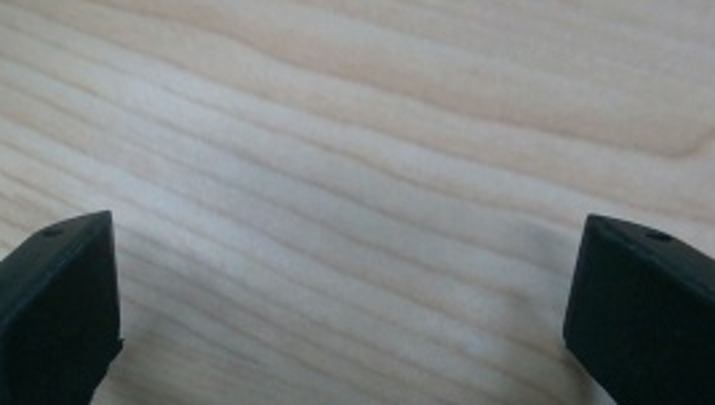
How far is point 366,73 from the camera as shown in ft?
0.449

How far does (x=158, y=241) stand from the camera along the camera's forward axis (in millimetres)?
111

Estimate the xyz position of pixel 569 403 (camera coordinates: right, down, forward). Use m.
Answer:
(0.036, 0.035, 0.104)

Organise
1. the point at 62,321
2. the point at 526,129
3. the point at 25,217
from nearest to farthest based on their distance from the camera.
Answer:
the point at 62,321 < the point at 25,217 < the point at 526,129

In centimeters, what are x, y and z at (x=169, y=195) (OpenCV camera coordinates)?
(-3.9, -0.1, 11.7)

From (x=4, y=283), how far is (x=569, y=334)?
3.61 inches

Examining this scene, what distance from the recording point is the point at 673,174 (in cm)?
12.9

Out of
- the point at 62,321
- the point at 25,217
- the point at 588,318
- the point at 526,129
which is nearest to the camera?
the point at 62,321

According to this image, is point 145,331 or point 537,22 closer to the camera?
point 145,331

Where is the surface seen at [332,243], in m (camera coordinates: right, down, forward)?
(-0.005, 0.008, 0.115)

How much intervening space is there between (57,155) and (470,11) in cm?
10.4

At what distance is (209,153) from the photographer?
0.123 meters

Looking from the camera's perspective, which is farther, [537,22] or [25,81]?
[537,22]

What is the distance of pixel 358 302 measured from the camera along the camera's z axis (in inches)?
4.30

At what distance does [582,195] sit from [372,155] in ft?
0.143

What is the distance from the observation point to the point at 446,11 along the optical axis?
149 millimetres

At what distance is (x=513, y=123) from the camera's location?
0.133 meters

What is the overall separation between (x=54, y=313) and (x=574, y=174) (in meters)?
0.103

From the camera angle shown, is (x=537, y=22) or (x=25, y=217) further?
(x=537, y=22)

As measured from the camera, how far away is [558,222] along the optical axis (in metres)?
0.121

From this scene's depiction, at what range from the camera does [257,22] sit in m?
0.143

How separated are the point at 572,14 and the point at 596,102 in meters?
0.028
